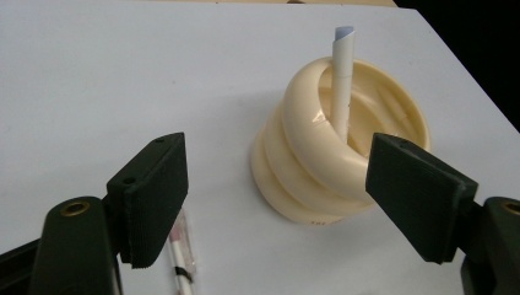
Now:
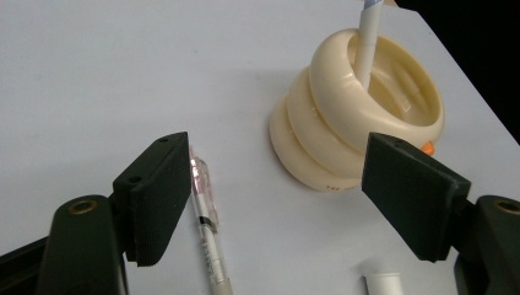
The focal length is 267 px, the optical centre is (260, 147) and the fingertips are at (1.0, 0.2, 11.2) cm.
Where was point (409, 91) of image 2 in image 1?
[396, 116]
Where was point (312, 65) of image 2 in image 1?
[284, 103]
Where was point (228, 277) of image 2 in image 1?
out of view
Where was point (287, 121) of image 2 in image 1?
[265, 156]
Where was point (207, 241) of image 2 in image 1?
[183, 292]
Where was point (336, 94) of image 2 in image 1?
[308, 136]
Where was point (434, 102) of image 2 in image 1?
[421, 129]
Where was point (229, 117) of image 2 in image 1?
[209, 150]
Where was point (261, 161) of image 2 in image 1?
[243, 196]
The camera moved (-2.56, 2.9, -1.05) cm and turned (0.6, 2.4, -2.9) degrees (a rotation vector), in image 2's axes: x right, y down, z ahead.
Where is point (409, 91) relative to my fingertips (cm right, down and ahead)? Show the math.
Match in image 1: (396, 116)
Lens distortion: small
With the camera's turn undone = (396, 116) rotated by (-0.6, -2.4, 2.9) degrees = (383, 126)
Disparity in y = 126 - 91 = 35 px
Pixels from centre = 126 - 147 = -21 px
Depth = (focal length · move down - pixels from centre · move ahead) / disparity = (267 · 2.9 - (-21) · (-1.05)) / 35 = (774.3 - 22.05) / 35 = 752.25 / 35 = 21.5 cm
Right of the camera = (x - centre x) · depth / focal length = (409 - 260) · 21.5 / 267 = 12.0 cm
Down from the camera = (y - centre y) · depth / focal length = (91 - 147) · 21.5 / 267 = -4.5 cm
From the fingertips = (right, down, depth) - fingertips = (12.0, -4.5, 21.5) - (1.0, 0.2, 11.2) = (11.0, -4.7, 10.3) cm
Between the fingers? no
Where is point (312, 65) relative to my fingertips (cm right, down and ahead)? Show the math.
Match in image 1: (284, 103)
Lens distortion: small
With the camera's turn undone = (284, 103) rotated by (-0.6, -2.4, 2.9) degrees = (275, 107)
Disparity in y = 107 - 65 = 42 px
Pixels from centre = 107 - 147 = -40 px
Depth = (focal length · move down - pixels from centre · move ahead) / disparity = (267 · 2.9 - (-40) · (-1.05)) / 42 = (774.3 - 42) / 42 = 732.3 / 42 = 17.4 cm
Right of the camera = (x - centre x) · depth / focal length = (312 - 260) · 17.4 / 267 = 3.4 cm
Down from the camera = (y - centre y) · depth / focal length = (65 - 147) · 17.4 / 267 = -5.3 cm
From the fingertips = (right, down, depth) - fingertips = (3.4, -5.3, 17.4) - (1.0, 0.2, 11.2) = (2.4, -5.5, 6.2) cm
Between the fingers? no
